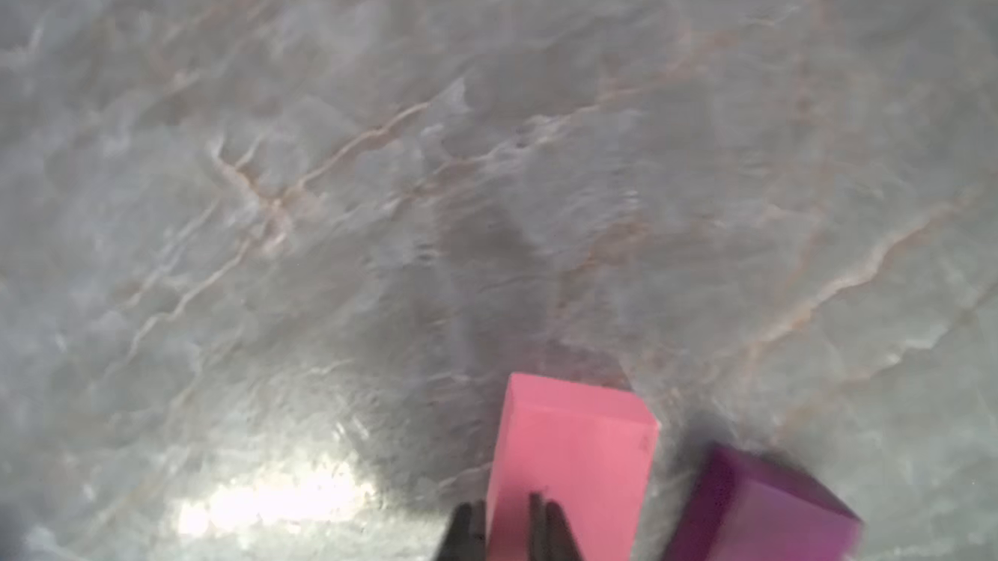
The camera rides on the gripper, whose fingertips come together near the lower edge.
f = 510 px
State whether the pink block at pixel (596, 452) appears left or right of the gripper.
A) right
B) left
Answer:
A
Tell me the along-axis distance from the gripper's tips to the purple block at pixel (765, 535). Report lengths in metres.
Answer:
0.006 m.
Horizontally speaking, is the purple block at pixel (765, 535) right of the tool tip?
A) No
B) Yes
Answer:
B
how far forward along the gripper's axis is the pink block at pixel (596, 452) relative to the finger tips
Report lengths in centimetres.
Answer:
0.6 cm.
